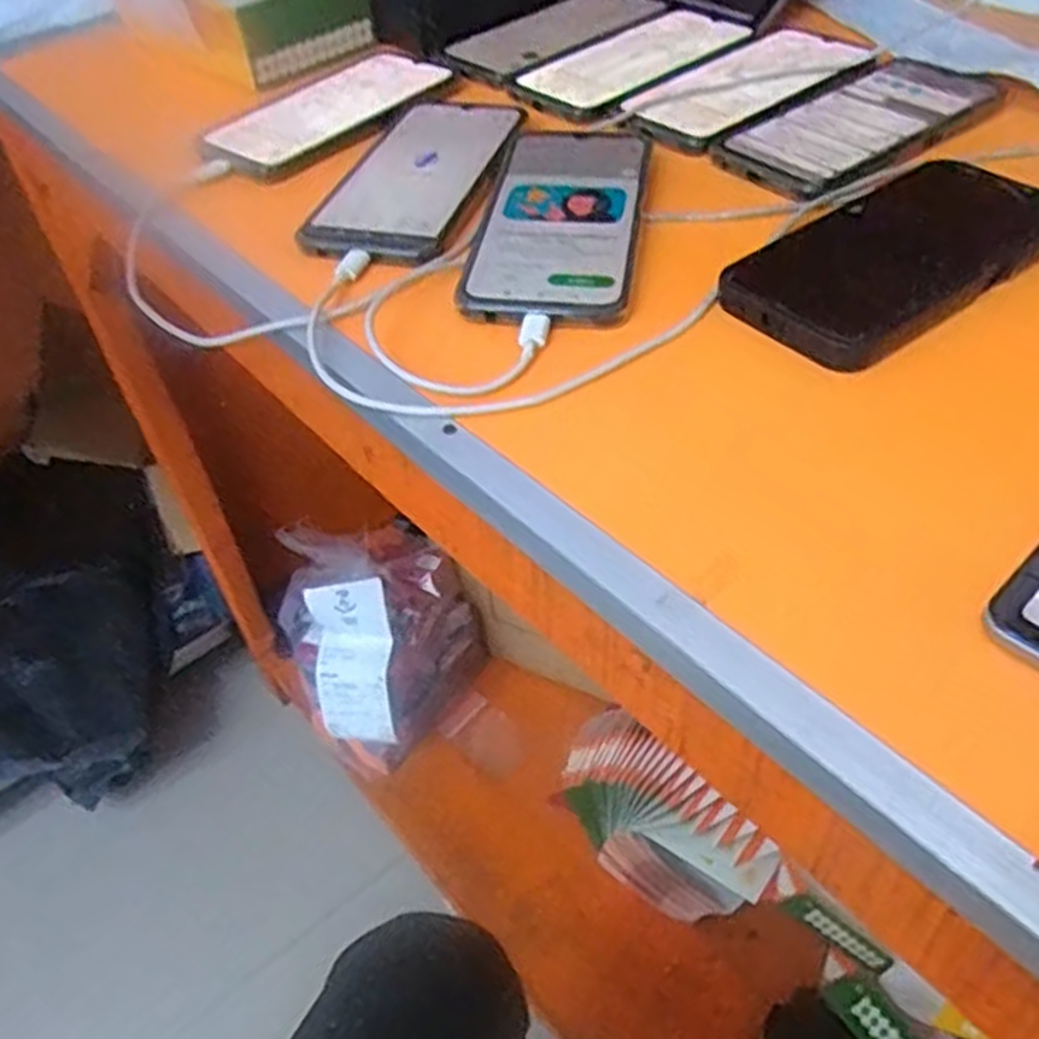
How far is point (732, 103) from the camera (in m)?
0.554
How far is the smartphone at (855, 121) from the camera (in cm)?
51.1
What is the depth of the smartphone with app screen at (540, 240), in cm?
46.4
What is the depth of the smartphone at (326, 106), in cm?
58.0
